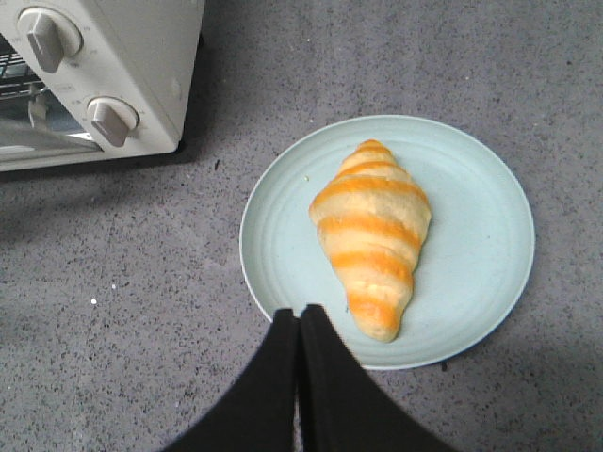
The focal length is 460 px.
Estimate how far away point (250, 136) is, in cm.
42.7
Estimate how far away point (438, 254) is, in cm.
33.0
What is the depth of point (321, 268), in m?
0.342
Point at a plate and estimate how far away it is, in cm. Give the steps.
Pixel: (472, 273)
Edge pixels: (264, 174), (516, 301)
Size in pixels = sqrt((516 - 264)^2 + (301 - 174)^2) = 282 px
True size: about 20.0 cm
Depth = focal length * true size / size in pixels = 460 * 20.0 / 282 = 32.6 cm
